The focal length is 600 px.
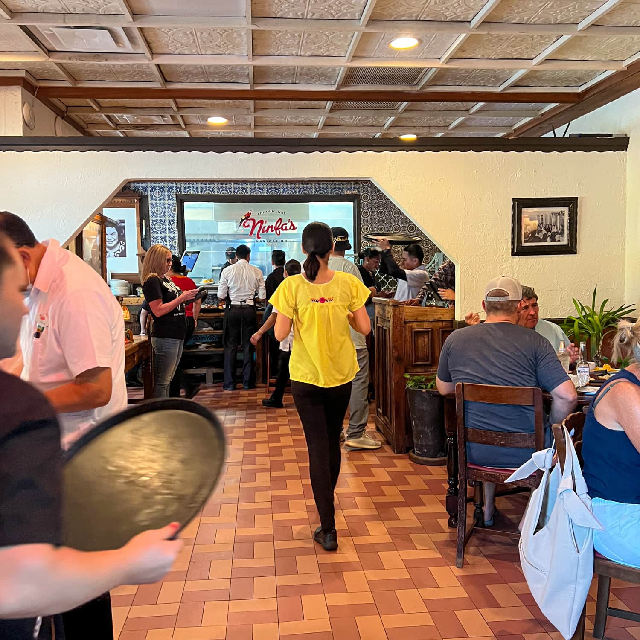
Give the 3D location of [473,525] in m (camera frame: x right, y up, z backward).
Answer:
(0.84, -1.12, -3.25)

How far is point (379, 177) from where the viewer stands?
5.11 meters

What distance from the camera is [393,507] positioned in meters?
3.69

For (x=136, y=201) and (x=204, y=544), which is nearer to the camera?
(x=204, y=544)

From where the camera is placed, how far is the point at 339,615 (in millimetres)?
2535

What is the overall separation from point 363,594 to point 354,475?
1.61 meters

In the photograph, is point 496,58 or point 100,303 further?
point 496,58

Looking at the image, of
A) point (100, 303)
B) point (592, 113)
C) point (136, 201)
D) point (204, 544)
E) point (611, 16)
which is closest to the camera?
point (100, 303)

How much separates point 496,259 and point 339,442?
270 centimetres

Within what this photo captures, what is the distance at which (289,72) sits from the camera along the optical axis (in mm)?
5727

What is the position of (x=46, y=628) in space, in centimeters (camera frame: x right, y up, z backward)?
(-53, -60, -115)

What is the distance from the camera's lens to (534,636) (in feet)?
7.75

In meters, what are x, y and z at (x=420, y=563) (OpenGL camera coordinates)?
(0.50, -1.22, -2.98)

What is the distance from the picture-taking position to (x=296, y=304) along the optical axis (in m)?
3.19

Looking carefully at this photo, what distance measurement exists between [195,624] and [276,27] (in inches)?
159

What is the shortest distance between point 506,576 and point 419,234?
803 cm

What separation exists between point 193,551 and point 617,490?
210 centimetres

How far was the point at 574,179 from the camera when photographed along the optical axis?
17.1 ft

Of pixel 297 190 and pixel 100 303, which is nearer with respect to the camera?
pixel 100 303

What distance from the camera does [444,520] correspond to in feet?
11.4

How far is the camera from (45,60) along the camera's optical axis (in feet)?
16.8

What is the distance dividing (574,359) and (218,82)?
4.30m

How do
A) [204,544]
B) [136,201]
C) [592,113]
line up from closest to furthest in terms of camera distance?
[204,544] → [592,113] → [136,201]
